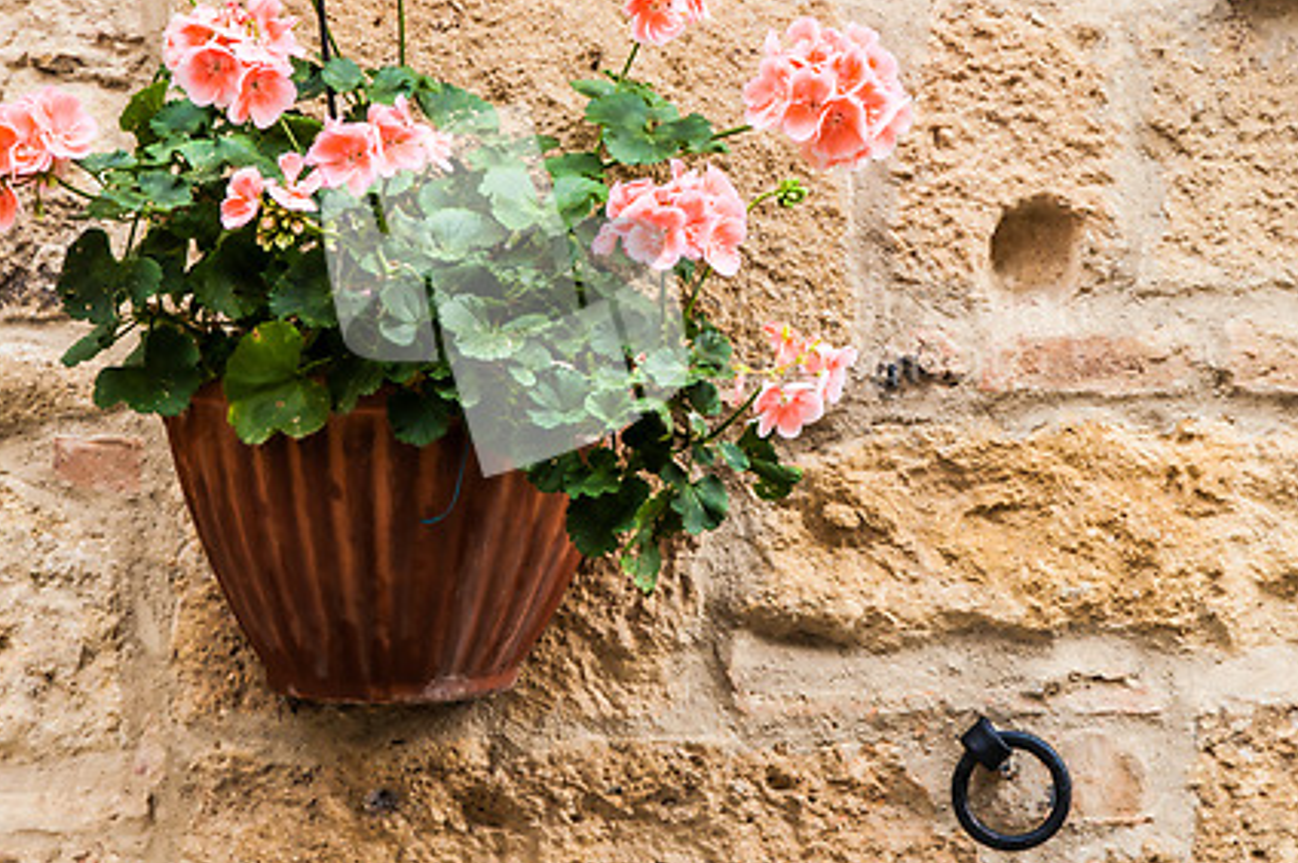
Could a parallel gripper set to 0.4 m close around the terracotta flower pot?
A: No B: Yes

B

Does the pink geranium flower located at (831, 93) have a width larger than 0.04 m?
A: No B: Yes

B

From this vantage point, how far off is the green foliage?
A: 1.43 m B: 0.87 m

A

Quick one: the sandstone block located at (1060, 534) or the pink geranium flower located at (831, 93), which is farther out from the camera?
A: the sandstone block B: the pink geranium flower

A

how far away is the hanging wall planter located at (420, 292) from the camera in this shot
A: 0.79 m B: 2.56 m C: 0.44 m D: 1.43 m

D

